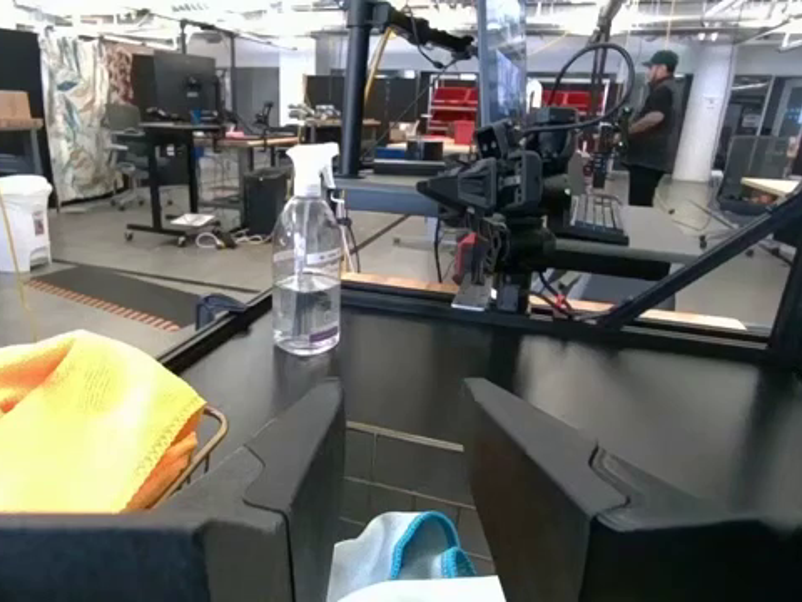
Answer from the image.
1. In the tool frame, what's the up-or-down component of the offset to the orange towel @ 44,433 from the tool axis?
67 mm down
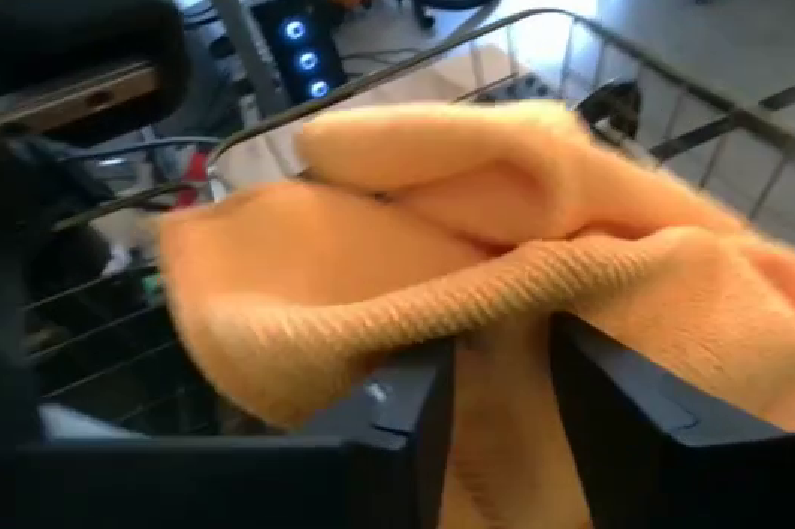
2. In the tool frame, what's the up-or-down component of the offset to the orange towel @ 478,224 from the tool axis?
23 mm up
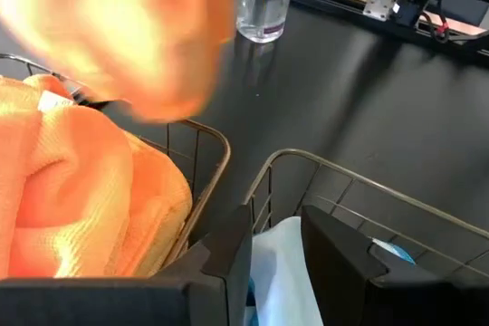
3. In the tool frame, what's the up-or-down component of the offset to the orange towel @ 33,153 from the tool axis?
15 mm up
